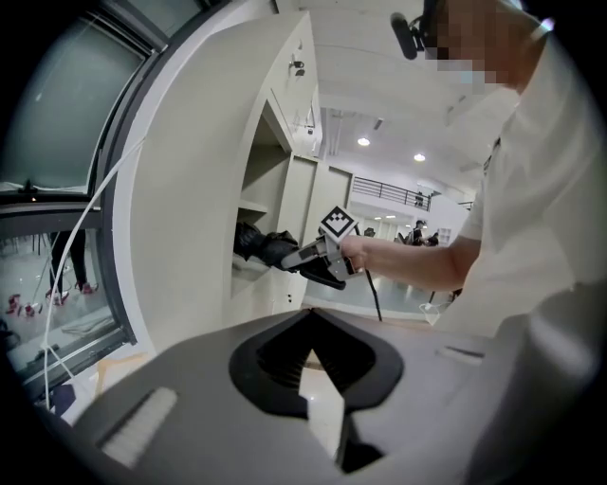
### Estimate the camera's range to the surface at x=227, y=280.
Measured from the camera, the surface at x=227, y=280 is 24.2 centimetres away.

### I'm trying to figure out if the surface at x=407, y=309 or the surface at x=347, y=176 is closer to the camera. Which?
Comparing the surface at x=407, y=309 and the surface at x=347, y=176, the smaller distance from the camera belongs to the surface at x=347, y=176.

### depth of the surface at x=257, y=324
The estimated depth of the surface at x=257, y=324 from the camera is 7.9 centimetres.

